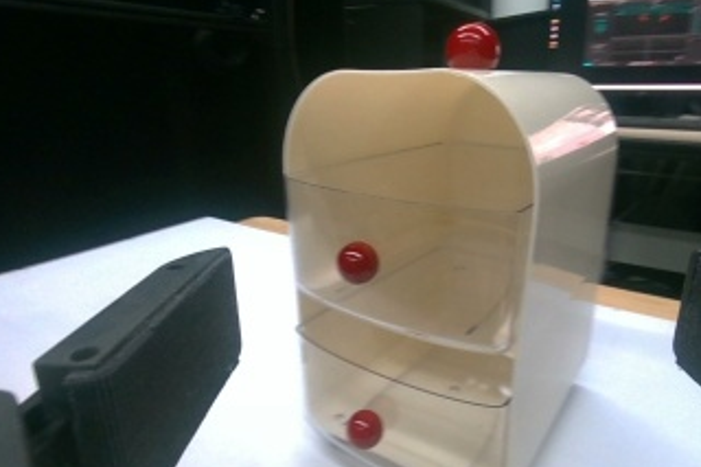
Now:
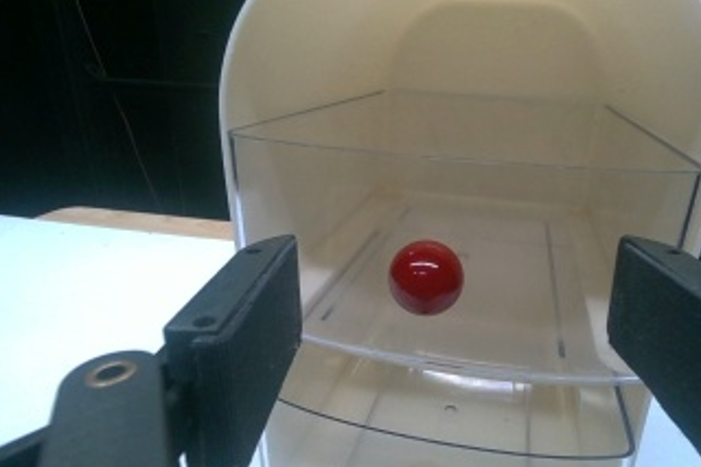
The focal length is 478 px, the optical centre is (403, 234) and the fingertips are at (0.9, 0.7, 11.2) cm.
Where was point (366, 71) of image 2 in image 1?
[420, 130]
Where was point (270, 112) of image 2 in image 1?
[321, 162]
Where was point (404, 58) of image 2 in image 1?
[458, 118]
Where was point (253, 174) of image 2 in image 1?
[305, 204]
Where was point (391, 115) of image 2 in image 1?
[446, 159]
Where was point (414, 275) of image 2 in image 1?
[347, 259]
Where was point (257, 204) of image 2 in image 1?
[306, 222]
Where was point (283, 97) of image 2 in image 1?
[333, 152]
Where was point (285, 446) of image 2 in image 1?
[324, 383]
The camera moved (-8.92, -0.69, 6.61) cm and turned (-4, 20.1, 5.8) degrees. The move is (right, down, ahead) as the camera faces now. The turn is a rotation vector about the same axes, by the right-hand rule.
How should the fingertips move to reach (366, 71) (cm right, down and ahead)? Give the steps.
In image 1: (420, 130)
Lens distortion: small
Without the rotation = (420, 130) rotated by (4, -20.1, -5.8) degrees = (232, 95)
Disparity in x = 232 - 366 = -134 px
Pixels from centre = 232 - 403 = -171 px
Depth = (focal length * move right - pixels from centre * move ahead) / disparity = (478 * (-8.92) - (-171) * 6.61) / (-134) = (-4263.76 - (-1130.31)) / (-134) = -3133.45 / (-134) = 23.4 cm
Right of the camera = (x - centre x) * depth / focal length = (366 - 403) * 23.4 / 478 = -1.8 cm
Down from the camera = (y - centre y) * depth / focal length = (71 - 234) * 23.4 / 478 = -8.0 cm
From the fingertips = (right, down, depth) - fingertips = (-1.8, -8.0, 23.4) - (0.9, 0.7, 11.2) = (-2.7, -8.7, 12.2) cm
Is that point where the fingertips would close? no
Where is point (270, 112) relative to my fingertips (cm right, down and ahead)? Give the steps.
In image 1: (321, 162)
Lens distortion: small
Without the rotation = (321, 162) rotated by (4, -20.1, -5.8) degrees = (116, 134)
Disparity in x = 116 - 270 = -154 px
Pixels from centre = 116 - 403 = -287 px
Depth = (focal length * move right - pixels from centre * move ahead) / disparity = (478 * (-8.92) - (-287) * 6.61) / (-154) = (-4263.76 - (-1897.07)) / (-154) = -2366.69 / (-154) = 15.4 cm
Right of the camera = (x - centre x) * depth / focal length = (270 - 403) * 15.4 / 478 = -4.3 cm
Down from the camera = (y - centre y) * depth / focal length = (112 - 234) * 15.4 / 478 = -3.9 cm
From the fingertips = (right, down, depth) - fingertips = (-4.3, -3.9, 15.4) - (0.9, 0.7, 11.2) = (-5.2, -4.6, 4.2) cm
Is that point where the fingertips would close? no
